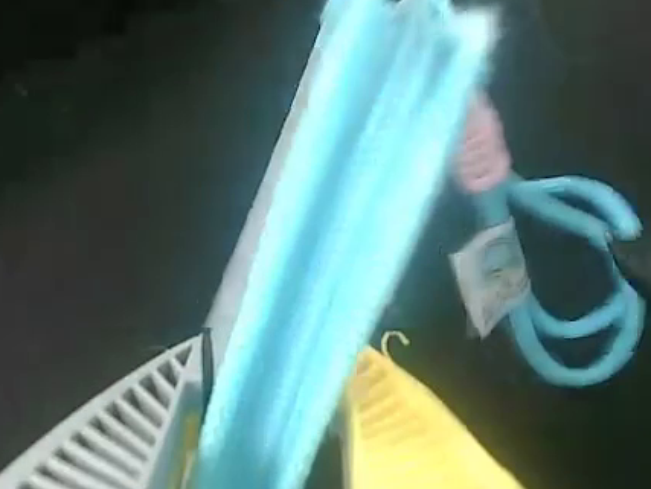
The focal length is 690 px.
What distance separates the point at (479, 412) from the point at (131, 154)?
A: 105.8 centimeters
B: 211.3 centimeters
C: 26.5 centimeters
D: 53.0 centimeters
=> C
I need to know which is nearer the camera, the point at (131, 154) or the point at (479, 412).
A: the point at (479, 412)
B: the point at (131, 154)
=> A
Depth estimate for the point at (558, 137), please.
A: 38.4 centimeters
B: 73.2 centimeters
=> A
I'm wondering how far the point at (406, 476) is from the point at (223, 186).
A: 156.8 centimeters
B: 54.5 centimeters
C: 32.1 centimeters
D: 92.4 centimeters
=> C
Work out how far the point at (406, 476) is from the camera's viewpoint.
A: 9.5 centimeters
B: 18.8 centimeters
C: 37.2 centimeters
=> A
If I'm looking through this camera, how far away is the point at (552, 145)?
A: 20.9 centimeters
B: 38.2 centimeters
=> B
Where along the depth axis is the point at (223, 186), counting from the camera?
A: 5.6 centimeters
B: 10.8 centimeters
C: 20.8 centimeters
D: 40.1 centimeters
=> D
